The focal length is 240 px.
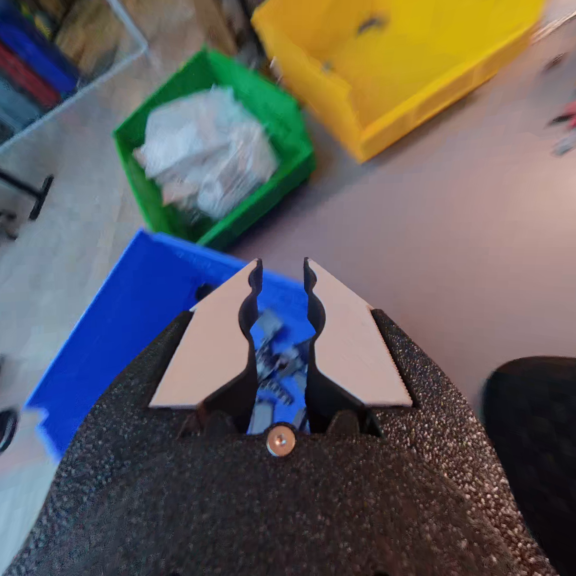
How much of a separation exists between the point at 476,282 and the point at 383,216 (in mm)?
120

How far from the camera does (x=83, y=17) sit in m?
4.009

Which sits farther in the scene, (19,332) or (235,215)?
(19,332)

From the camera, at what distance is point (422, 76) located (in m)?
0.338

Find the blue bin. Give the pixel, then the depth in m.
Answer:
[103, 336], 0.278 m

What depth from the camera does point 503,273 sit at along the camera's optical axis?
0.746 ft

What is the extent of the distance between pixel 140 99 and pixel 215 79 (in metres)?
2.862

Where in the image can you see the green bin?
[280,109]

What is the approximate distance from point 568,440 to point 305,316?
203mm

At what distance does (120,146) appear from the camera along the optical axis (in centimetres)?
38.6

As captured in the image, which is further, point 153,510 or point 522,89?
point 522,89

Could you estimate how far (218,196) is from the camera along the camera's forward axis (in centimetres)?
27.7

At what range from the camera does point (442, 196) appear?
27.3 cm

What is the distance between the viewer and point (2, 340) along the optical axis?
176.5cm

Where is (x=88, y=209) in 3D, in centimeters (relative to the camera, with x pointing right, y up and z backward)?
(-166.6, 65.2, -201.6)

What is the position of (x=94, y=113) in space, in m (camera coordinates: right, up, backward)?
(-2.197, 1.982, -2.746)

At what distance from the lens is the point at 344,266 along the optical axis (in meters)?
0.287

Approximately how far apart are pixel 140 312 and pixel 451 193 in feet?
1.299

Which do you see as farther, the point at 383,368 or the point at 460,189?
the point at 460,189
